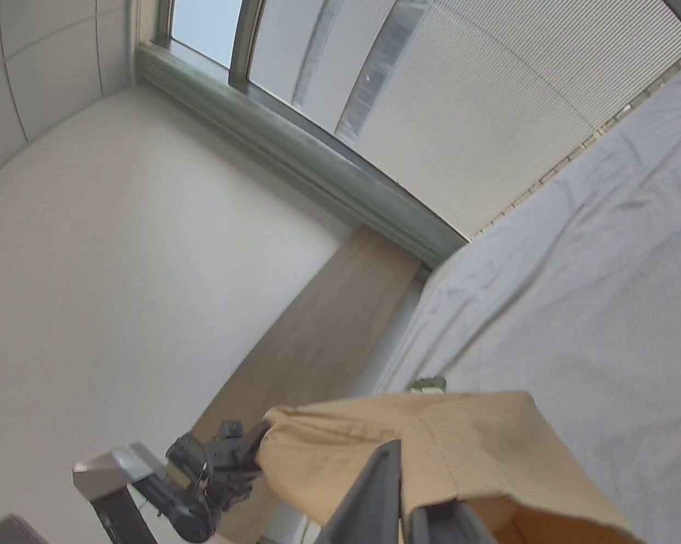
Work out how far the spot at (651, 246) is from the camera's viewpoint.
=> 0.268 m
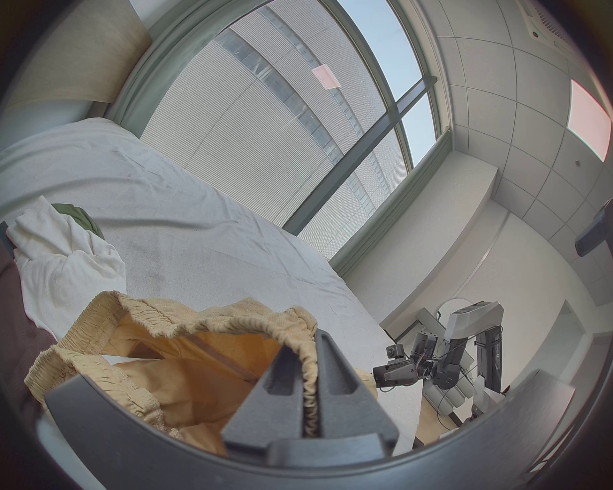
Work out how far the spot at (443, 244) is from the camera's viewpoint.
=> 1.617 m
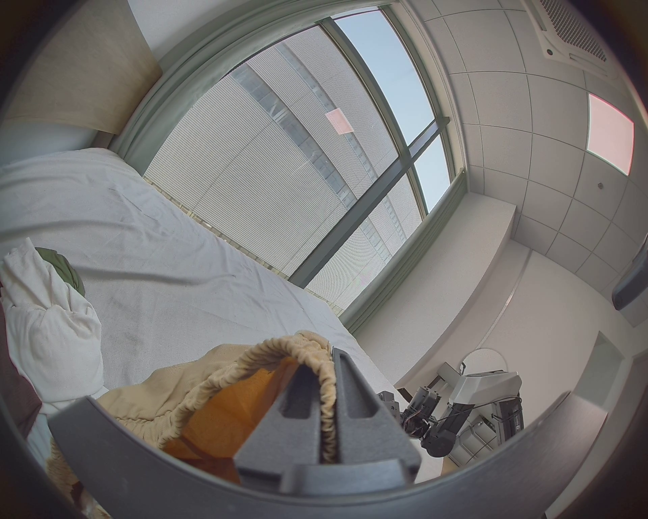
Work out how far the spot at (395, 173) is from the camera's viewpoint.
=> 1.473 m
